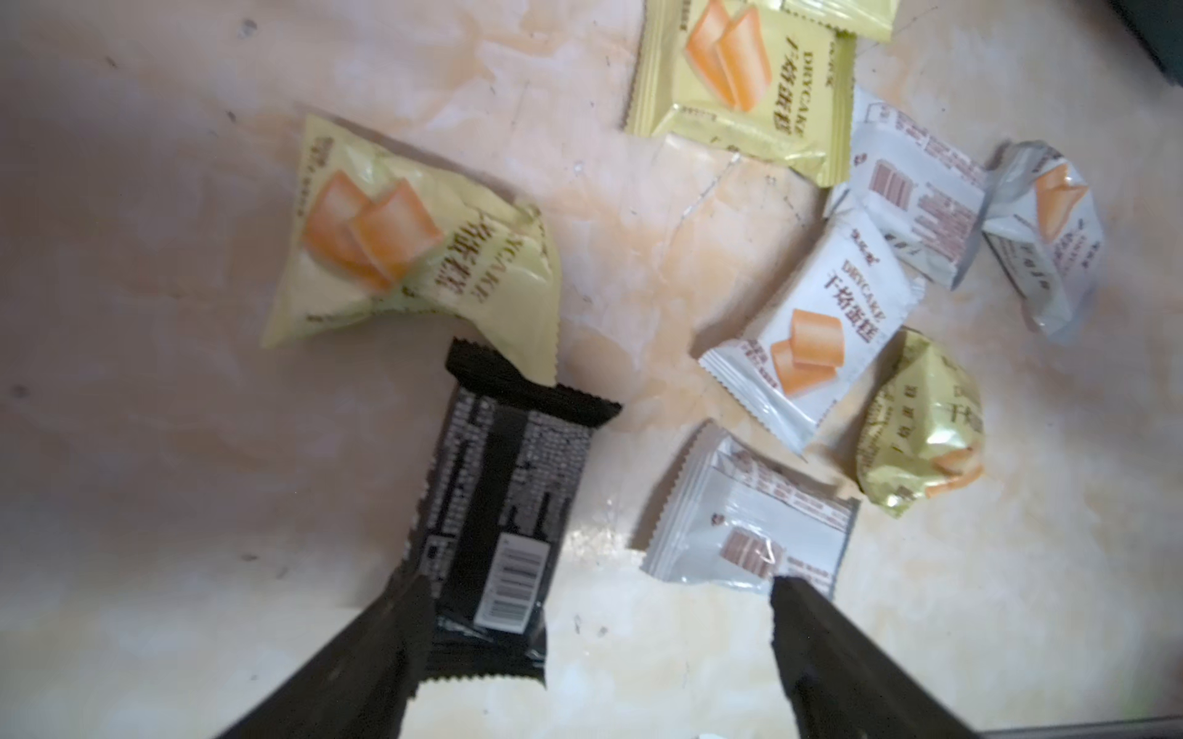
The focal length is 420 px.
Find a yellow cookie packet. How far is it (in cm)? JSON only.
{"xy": [922, 440], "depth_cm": 16.1}
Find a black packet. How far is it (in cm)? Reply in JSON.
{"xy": [515, 437], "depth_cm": 11.8}
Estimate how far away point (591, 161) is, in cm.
13.7
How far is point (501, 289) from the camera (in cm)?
10.7
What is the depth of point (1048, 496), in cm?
23.0
